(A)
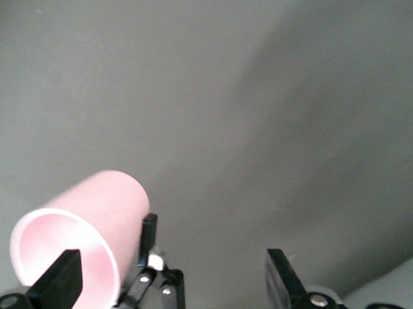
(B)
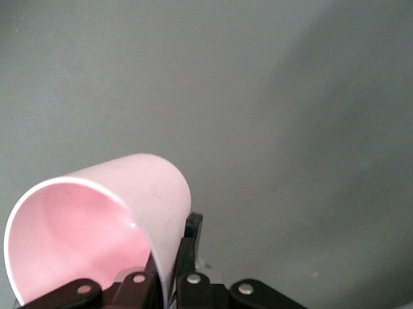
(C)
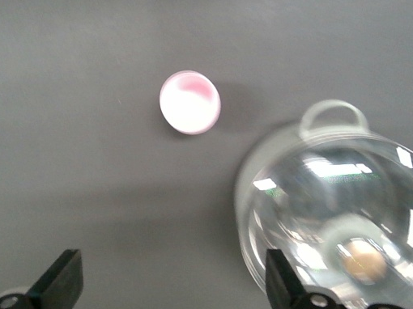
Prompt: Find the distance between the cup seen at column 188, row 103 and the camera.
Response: 45.9 cm.

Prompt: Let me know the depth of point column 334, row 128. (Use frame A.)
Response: 61.4 cm.

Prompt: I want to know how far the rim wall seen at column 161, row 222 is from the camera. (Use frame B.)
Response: 14.3 cm.

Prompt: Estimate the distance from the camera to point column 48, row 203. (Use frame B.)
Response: 16.2 cm.

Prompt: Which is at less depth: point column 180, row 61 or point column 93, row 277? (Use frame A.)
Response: Point column 93, row 277.

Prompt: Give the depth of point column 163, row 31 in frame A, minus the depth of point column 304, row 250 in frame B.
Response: -16.1 cm.

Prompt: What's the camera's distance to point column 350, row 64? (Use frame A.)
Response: 55.8 cm.

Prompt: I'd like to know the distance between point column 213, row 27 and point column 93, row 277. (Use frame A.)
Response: 43.6 cm.

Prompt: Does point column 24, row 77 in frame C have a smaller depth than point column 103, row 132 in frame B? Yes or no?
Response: Yes.

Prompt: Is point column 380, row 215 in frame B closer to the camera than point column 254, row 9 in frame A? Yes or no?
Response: No.

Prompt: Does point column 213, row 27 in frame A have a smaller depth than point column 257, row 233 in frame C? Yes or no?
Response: No.

